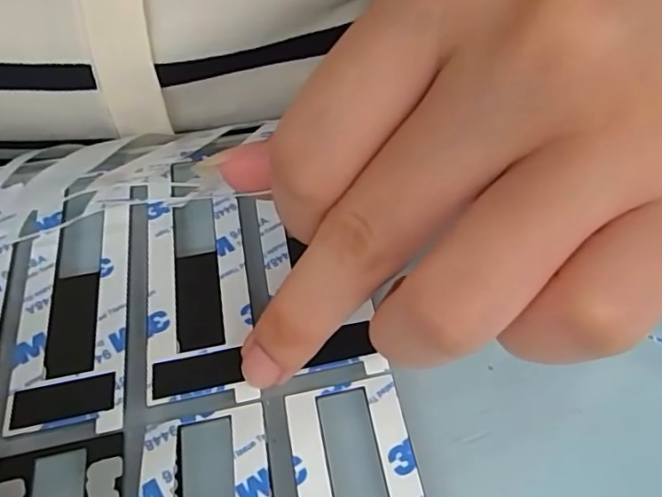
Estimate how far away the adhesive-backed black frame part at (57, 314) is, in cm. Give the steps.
Endpoints: (107, 209), (99, 433)
Real size ≈ 6.1 cm
Apparent size = √((107 - 99)² + (433 - 209)²) = 224 px
Focal length ≈ 550 px
Distance from the camera = focal length · real size / apparent size = 550 · 6.1 / 224 = 15.0 cm
